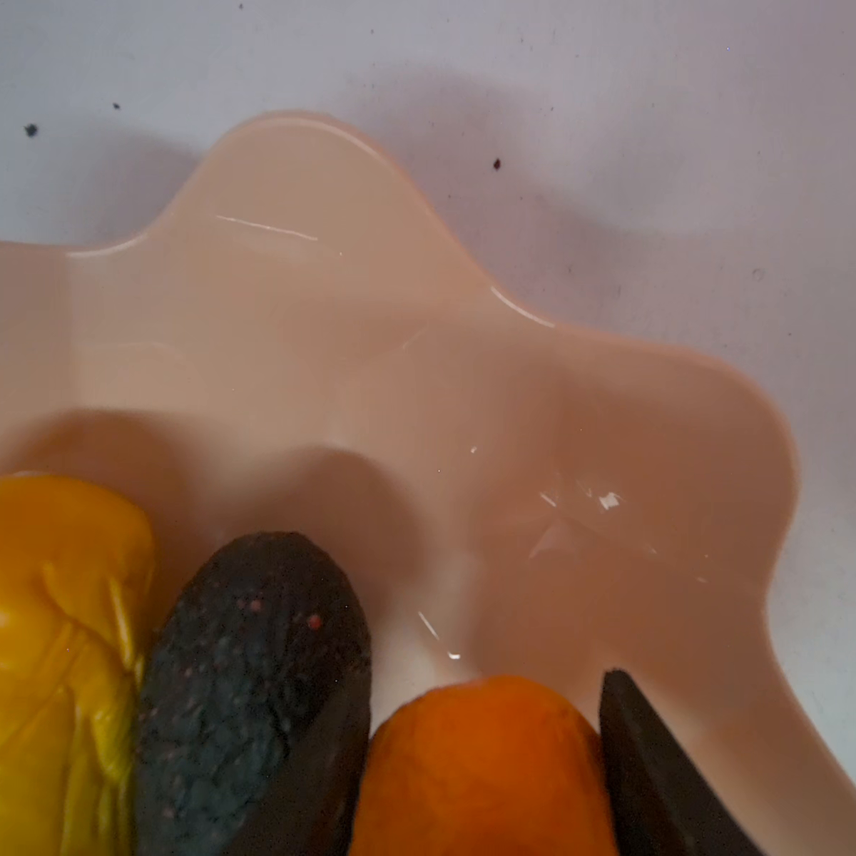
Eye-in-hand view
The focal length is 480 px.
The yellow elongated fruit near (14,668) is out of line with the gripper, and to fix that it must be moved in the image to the right.
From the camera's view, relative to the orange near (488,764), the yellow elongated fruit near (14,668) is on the left.
